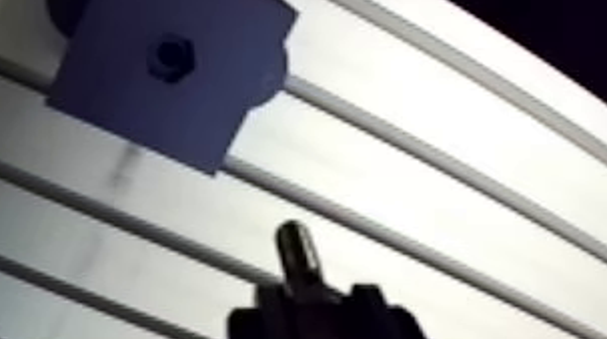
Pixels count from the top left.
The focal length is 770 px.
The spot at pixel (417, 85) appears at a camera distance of 39 cm.
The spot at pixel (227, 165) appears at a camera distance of 39 cm.
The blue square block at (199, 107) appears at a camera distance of 30 cm.
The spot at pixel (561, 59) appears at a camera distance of 40 cm.
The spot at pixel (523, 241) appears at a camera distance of 43 cm.
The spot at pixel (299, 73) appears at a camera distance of 37 cm.
